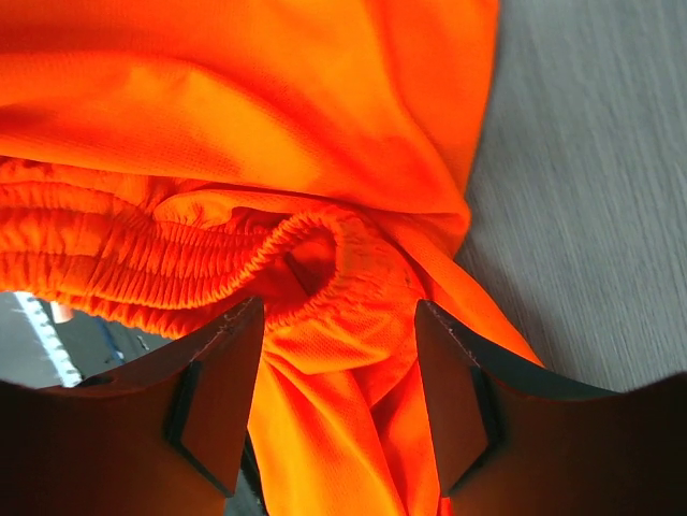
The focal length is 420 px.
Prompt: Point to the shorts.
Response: [268, 108]

